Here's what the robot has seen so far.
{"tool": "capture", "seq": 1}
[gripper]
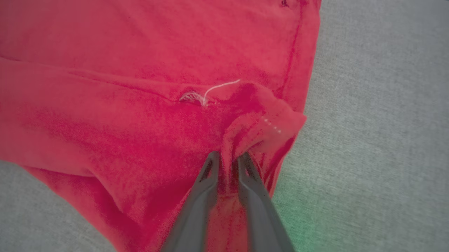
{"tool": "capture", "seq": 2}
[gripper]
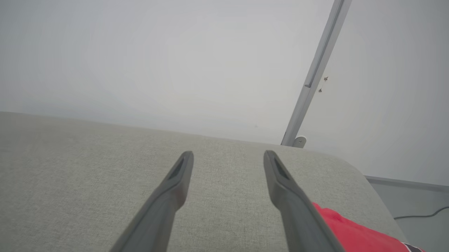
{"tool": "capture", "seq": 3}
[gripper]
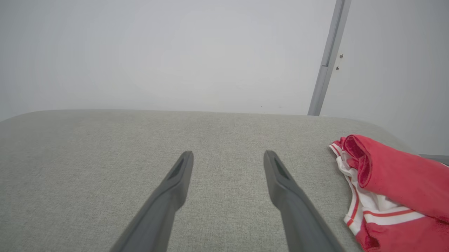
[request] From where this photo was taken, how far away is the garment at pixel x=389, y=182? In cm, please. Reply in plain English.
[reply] The distance between the camera and the garment at pixel x=389, y=182 comes out to 18.8 cm.
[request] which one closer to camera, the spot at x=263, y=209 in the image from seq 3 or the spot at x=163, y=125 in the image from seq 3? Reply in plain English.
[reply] Of the two, the spot at x=263, y=209 in the image from seq 3 and the spot at x=163, y=125 in the image from seq 3, the one nearest the camera is the spot at x=263, y=209 in the image from seq 3.
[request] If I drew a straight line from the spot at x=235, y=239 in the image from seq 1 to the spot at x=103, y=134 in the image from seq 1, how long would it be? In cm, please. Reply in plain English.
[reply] The 3D distance between the spot at x=235, y=239 in the image from seq 1 and the spot at x=103, y=134 in the image from seq 1 comes to 10.4 cm.
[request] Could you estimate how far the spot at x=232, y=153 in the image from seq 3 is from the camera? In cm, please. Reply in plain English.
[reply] Along the camera's viewing axis, the spot at x=232, y=153 in the image from seq 3 is 29.5 cm out.
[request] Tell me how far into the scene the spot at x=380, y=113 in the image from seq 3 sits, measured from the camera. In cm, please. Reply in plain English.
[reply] The spot at x=380, y=113 in the image from seq 3 appears at a camera distance of 67.6 cm.
